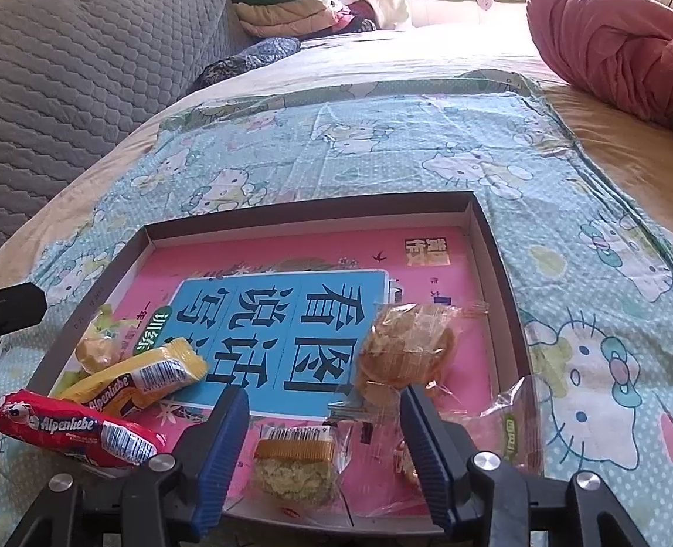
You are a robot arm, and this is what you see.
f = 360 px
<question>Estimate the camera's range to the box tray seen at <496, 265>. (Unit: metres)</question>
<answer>Approx. 0.202 m</answer>
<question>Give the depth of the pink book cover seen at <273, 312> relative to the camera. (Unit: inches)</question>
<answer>Approx. 9.3 in</answer>
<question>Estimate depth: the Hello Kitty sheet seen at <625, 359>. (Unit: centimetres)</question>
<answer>Approx. 16.6 cm</answer>
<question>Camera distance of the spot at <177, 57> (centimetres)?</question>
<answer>Approx. 98.9 cm</answer>
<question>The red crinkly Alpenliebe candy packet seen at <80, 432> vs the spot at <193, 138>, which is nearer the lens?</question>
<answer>The red crinkly Alpenliebe candy packet seen at <80, 432></answer>
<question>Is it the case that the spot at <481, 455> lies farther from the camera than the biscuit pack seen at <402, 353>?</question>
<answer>No</answer>
